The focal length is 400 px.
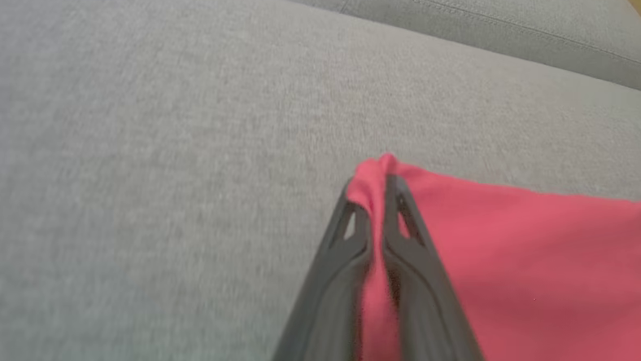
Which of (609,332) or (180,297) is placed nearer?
(180,297)

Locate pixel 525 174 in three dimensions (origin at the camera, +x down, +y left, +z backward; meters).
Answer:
(-0.003, -0.114, -0.209)

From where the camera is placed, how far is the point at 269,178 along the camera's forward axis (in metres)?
0.170

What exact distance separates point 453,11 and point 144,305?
413 mm

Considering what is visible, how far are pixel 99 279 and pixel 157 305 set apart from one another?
20 millimetres

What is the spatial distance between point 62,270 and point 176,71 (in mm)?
99

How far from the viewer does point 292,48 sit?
22.9 cm

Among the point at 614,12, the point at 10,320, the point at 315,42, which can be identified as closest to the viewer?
the point at 10,320

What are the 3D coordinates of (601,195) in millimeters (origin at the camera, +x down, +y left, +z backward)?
(10, -165, -215)

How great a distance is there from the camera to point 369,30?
0.901 feet

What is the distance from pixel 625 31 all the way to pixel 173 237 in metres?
0.635

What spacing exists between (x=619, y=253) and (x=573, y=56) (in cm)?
38.3

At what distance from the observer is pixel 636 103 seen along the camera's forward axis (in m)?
0.325

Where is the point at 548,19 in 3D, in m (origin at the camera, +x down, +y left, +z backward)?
(-0.199, -0.281, -0.447)

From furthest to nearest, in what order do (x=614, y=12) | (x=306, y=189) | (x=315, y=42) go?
(x=614, y=12) → (x=315, y=42) → (x=306, y=189)

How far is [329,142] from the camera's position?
0.189 meters

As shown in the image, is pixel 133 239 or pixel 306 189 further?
pixel 306 189

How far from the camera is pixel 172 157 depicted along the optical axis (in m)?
0.165

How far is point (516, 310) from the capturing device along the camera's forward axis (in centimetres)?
15.5

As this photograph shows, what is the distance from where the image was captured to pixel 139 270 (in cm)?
14.0

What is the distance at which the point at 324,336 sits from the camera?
6.4 centimetres

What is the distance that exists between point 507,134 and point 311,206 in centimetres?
13.7
